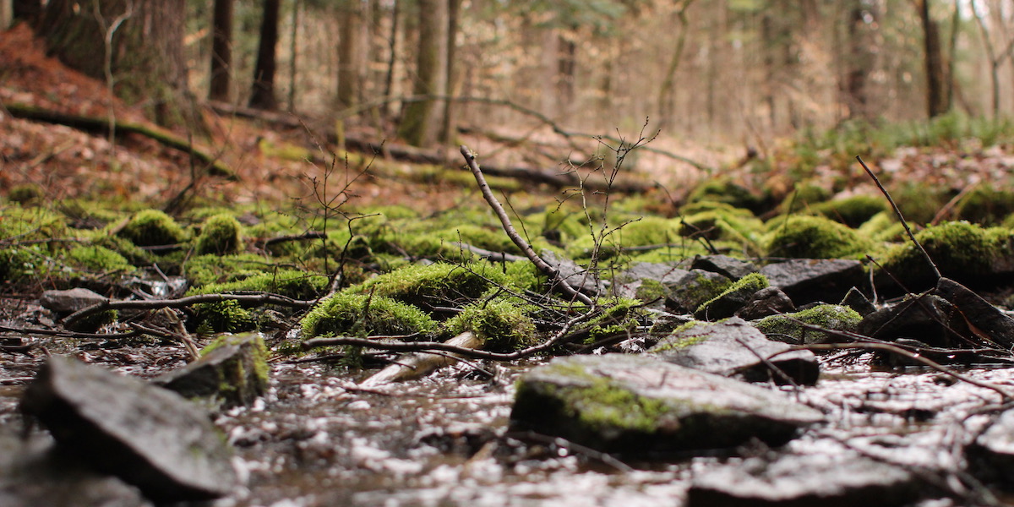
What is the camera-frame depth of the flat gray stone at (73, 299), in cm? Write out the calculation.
Edges: (40, 303), (106, 298)
Physical size across the line of sight ≈ 38.5 cm
Apparent size = √((106 - 40)² + (303 - 298)²) = 66 px
Focal length ≈ 590 px
Distance from the camera = focal length · physical size / apparent size = 590 · 38.5 / 66 = 344.2 cm
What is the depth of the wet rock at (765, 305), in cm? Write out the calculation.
Edges: (735, 314), (793, 302)
Physical size across the line of sight ≈ 33.5 cm
Apparent size = √((793 - 735)² + (314 - 302)²) = 59 px
Distance from the camera = focal length · physical size / apparent size = 590 · 33.5 / 59 = 335.0 cm
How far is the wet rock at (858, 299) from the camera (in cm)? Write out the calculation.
Edges: (847, 292), (876, 311)
Physical size across the line of sight ≈ 19.8 cm
Apparent size = √((876 - 847)² + (311 - 292)²) = 35 px
Distance from the camera = focal length · physical size / apparent size = 590 · 19.8 / 35 = 333.8 cm
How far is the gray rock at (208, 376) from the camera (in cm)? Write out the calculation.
Edges: (157, 381), (269, 366)
Physical size across the line of sight ≈ 38.5 cm
Apparent size = √((269 - 157)² + (381 - 366)²) = 113 px
Distance from the camera = focal length · physical size / apparent size = 590 · 38.5 / 113 = 201.0 cm
